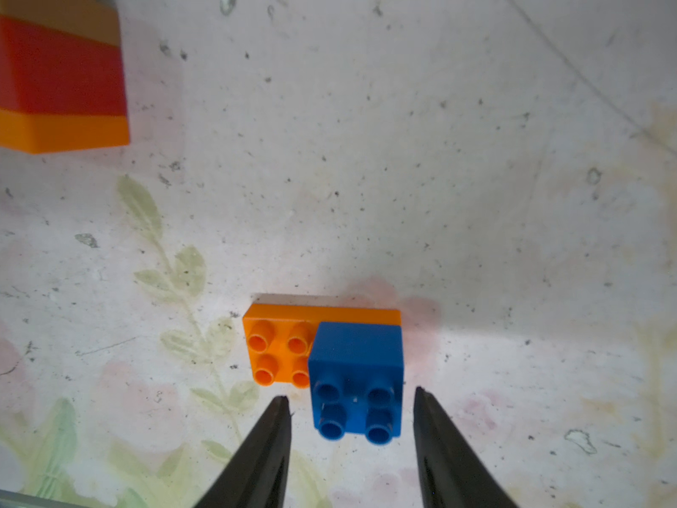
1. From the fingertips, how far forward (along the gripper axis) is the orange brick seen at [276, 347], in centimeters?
2.4 cm.
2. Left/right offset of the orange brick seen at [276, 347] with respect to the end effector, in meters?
Left 0.030 m.
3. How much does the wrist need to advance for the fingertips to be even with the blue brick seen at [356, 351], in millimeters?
9 mm.
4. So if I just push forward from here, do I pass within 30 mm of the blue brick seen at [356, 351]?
Yes.
